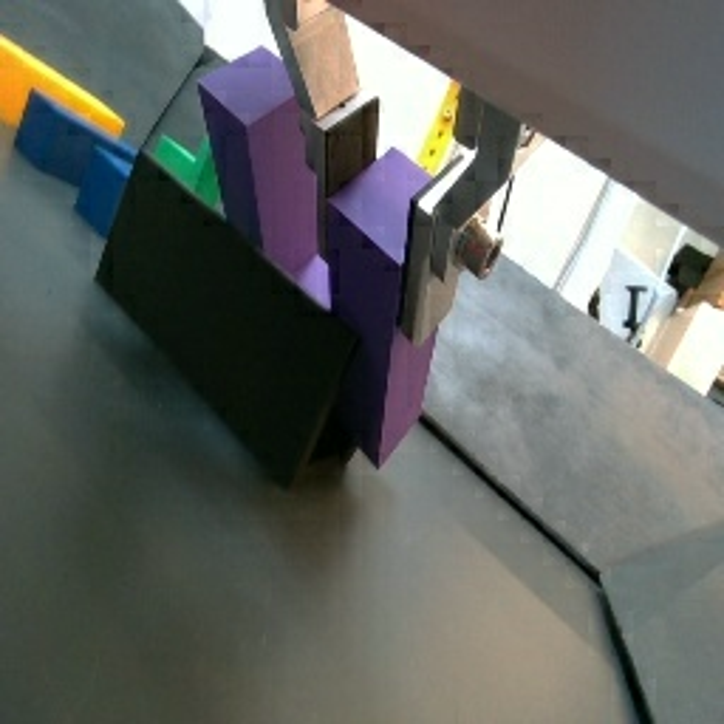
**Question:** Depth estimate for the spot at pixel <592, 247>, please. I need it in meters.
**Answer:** 0.516 m

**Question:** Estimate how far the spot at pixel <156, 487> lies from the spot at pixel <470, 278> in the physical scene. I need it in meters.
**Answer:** 0.390 m

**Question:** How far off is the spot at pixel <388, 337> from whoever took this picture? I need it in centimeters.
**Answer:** 14.2 cm

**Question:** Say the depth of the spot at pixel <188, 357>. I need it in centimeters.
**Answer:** 17.7 cm

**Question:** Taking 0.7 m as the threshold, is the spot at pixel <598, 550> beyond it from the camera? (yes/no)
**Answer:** no

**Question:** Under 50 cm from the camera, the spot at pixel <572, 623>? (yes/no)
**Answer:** yes

